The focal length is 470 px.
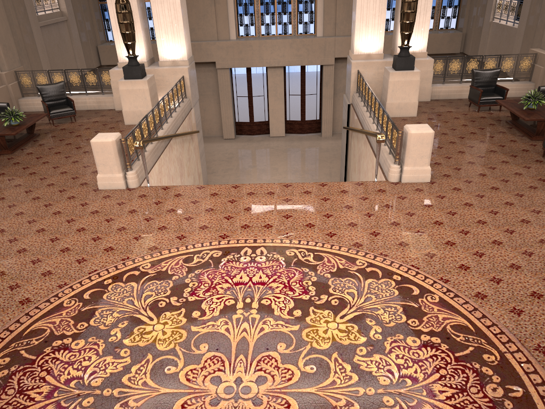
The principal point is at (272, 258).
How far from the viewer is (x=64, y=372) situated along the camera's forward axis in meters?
4.16

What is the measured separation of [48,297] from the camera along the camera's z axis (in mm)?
5141

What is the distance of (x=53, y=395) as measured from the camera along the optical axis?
394cm

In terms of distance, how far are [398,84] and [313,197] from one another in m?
4.72

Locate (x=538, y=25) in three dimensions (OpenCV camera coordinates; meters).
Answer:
(6.86, -5.99, 12.10)

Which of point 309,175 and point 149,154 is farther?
point 309,175

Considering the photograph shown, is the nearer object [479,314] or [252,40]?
[479,314]

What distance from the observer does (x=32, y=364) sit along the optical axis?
4.26 metres

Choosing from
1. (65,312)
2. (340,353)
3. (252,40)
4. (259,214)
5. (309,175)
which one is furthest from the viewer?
(252,40)

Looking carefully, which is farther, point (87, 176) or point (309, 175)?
point (309, 175)

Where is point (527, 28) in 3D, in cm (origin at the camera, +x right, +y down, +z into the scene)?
(691, -622, 1269)

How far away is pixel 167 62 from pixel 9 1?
458 centimetres

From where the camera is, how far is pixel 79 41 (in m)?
16.1

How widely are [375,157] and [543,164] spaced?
2747 millimetres

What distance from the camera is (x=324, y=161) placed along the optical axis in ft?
54.7

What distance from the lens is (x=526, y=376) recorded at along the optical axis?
3926mm

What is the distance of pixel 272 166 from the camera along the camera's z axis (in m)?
16.4

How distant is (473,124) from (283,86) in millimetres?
9858

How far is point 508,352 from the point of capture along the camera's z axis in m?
4.18

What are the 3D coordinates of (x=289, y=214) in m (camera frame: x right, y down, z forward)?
(0.24, -0.62, 6.62)

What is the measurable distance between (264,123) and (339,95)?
317 cm

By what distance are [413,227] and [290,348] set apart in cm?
278

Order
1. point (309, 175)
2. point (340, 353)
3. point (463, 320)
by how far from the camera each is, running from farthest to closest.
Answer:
point (309, 175) → point (463, 320) → point (340, 353)
